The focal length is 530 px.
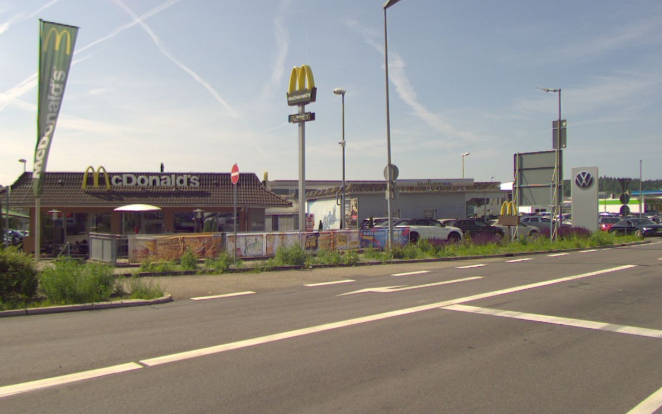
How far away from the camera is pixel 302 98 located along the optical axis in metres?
44.2

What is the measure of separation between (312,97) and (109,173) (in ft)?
65.9

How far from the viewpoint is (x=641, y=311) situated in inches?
332

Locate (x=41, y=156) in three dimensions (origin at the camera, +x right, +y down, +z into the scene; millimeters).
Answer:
(-10739, -1818, 18615)

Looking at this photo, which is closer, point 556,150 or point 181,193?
point 556,150

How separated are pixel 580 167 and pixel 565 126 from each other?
6.96 m

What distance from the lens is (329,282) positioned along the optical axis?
40.3ft

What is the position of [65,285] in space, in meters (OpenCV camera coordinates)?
(-4.66, 1.33, 8.84)

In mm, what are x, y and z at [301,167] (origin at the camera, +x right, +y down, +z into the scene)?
(-2524, -3212, 44398)

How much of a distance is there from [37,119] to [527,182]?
21860 mm

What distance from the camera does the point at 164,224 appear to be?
28.8 meters

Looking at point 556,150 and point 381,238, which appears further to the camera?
point 381,238

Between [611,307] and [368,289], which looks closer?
[611,307]

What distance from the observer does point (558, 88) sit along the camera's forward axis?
31.5 m

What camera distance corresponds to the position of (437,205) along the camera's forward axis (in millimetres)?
43443

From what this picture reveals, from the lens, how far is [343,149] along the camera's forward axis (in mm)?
26884

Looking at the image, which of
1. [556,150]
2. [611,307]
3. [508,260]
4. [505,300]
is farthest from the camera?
[556,150]

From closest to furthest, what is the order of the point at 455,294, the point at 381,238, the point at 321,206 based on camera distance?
1. the point at 455,294
2. the point at 381,238
3. the point at 321,206

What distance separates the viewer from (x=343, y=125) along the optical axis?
88.7ft

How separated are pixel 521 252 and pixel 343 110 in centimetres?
1110

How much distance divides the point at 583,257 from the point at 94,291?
15.9 meters

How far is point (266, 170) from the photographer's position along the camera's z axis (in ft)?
105

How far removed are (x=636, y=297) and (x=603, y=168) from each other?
2328 cm
